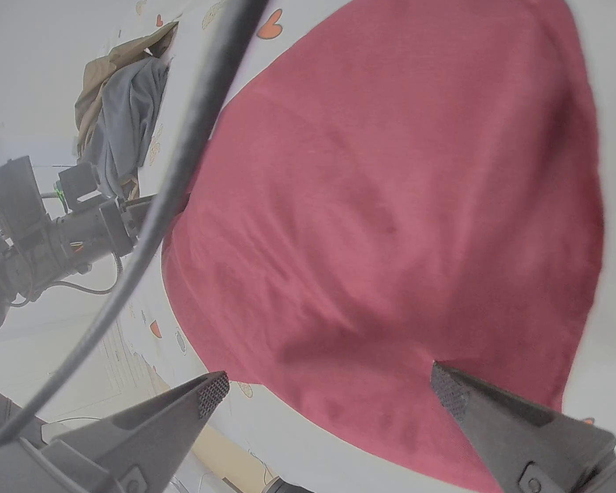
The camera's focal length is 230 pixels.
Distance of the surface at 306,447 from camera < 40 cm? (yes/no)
Yes.
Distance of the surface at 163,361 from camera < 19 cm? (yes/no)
No.
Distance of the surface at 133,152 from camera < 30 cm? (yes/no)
No.
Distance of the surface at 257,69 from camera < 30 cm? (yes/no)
Yes.
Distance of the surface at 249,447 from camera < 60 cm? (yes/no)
Yes.
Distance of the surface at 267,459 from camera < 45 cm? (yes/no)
Yes.
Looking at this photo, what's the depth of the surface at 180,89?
31.5 cm.
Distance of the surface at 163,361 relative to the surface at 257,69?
59.2 cm.
